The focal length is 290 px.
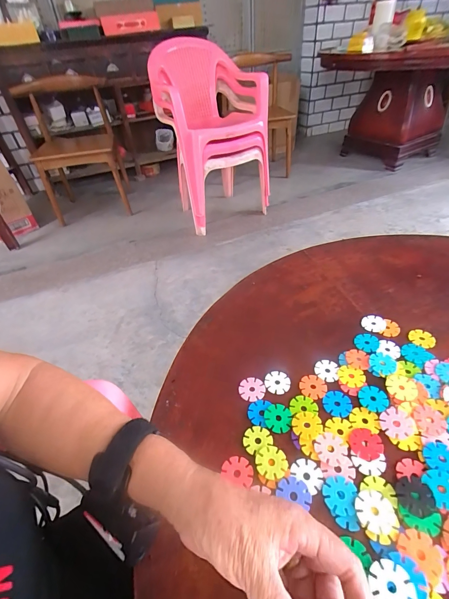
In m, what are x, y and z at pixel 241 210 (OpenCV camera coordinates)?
(0.106, -0.554, 1.836)

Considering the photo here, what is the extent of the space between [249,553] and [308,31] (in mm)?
2833

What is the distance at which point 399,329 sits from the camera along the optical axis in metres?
0.417

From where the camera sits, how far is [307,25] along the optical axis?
82.55 inches

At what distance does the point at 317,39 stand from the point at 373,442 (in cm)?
271.3

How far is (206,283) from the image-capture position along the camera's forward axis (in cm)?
133.7

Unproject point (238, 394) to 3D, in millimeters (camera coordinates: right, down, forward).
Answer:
(17, 117, 362)

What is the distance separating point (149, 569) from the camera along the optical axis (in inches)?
9.69

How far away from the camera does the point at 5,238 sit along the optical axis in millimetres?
1567

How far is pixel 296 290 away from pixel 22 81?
6.568 ft

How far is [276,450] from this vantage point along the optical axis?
0.307 meters

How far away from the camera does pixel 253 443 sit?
1.041ft

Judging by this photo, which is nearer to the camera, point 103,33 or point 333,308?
point 333,308

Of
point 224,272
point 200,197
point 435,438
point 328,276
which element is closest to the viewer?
point 435,438

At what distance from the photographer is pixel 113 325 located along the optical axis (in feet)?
3.898

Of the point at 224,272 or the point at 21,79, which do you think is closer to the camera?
the point at 224,272

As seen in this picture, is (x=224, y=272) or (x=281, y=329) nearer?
(x=281, y=329)

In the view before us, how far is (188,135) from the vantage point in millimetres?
1386

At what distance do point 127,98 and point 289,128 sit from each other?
110.4 cm

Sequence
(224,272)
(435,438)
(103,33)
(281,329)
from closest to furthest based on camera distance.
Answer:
(435,438) → (281,329) → (224,272) → (103,33)

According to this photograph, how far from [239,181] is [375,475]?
215.7 cm

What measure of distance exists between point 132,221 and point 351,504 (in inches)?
72.65

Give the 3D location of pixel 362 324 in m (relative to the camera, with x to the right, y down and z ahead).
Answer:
(0.201, 0.036, 0.430)
